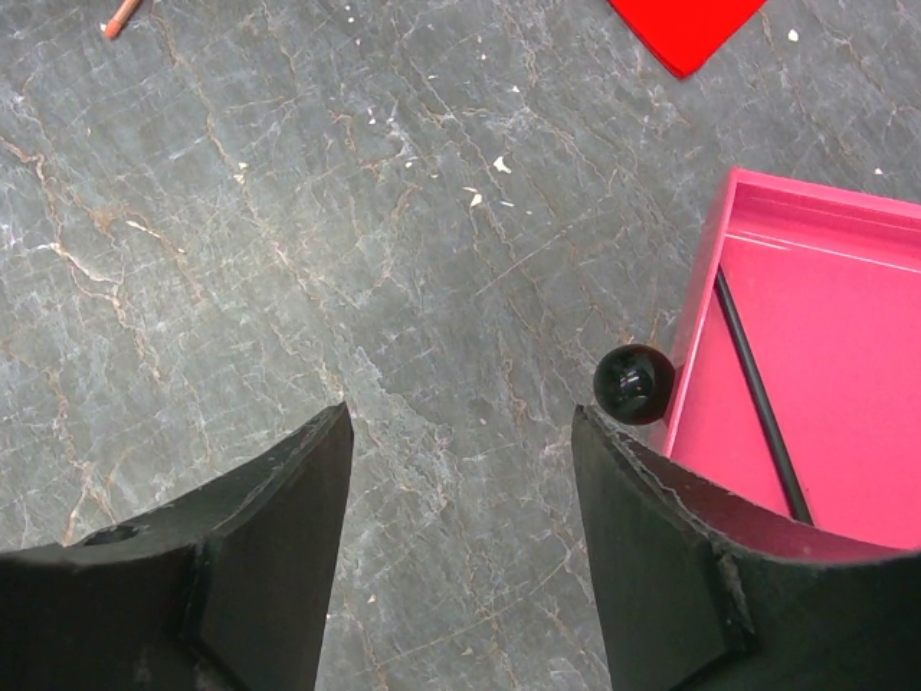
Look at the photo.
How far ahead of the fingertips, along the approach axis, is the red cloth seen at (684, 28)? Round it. That'd be 30 cm.
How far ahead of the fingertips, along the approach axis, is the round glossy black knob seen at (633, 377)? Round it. That'd be 5 cm.
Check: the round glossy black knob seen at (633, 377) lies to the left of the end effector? no
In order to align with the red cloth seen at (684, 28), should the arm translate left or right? Right, no doubt.
